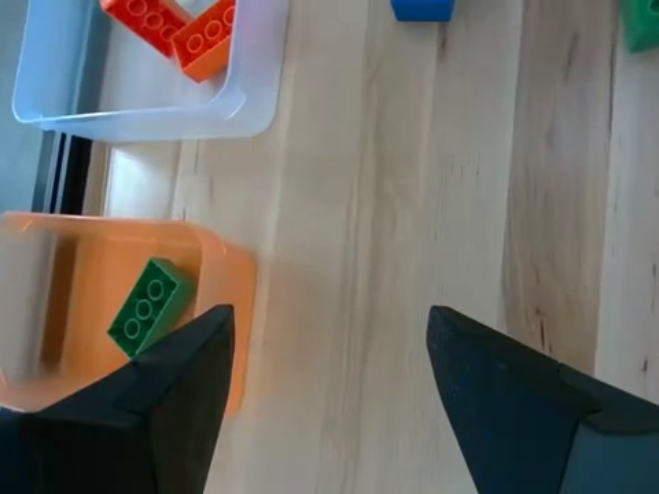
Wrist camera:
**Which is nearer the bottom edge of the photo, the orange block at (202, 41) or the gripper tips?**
the gripper tips

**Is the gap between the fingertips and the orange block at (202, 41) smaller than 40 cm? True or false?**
true

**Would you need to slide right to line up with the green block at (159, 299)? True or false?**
false

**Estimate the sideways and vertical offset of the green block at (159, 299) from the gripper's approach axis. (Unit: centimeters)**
10.2 to the left, 7.4 down

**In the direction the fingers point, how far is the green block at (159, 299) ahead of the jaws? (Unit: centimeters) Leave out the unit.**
16.7

